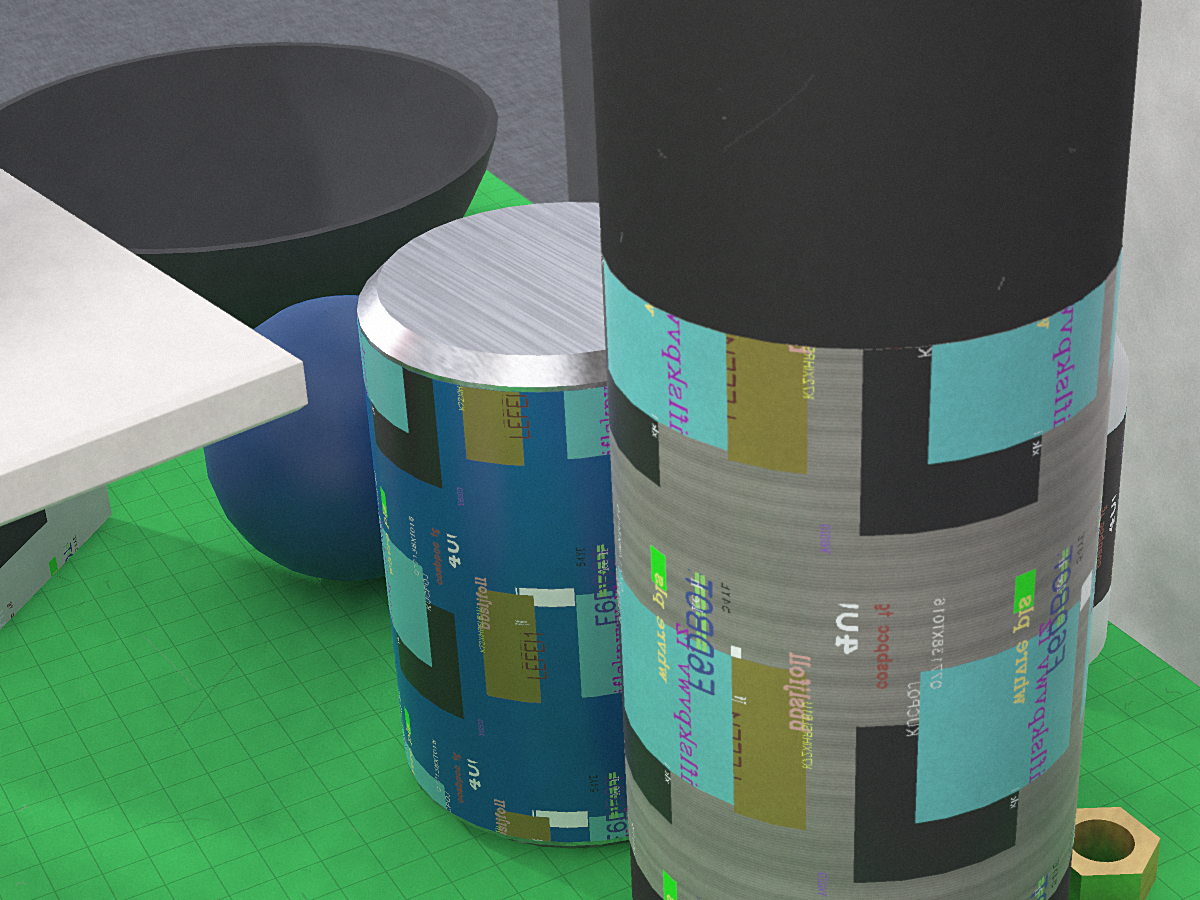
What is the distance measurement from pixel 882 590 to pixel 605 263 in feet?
0.20

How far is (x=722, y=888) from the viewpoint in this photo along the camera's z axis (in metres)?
0.35

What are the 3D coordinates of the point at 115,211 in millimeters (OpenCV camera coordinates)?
(-150, -74, 680)

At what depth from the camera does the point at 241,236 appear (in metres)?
0.69

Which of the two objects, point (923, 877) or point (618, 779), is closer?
point (923, 877)

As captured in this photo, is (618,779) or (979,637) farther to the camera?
(618,779)

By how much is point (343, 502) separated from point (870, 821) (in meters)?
0.19

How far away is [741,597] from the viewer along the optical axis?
1.040 ft

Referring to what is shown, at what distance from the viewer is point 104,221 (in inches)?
26.63

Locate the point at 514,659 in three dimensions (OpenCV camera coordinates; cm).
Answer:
(-1.6, 3.9, 40.9)

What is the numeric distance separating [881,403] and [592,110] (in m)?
2.19

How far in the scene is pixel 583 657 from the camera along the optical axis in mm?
407

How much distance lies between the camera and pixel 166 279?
0.969ft

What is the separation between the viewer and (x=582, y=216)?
431 millimetres

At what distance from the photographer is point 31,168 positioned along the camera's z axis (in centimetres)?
66.4

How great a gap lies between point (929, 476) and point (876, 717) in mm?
41

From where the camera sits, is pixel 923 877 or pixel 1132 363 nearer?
pixel 923 877
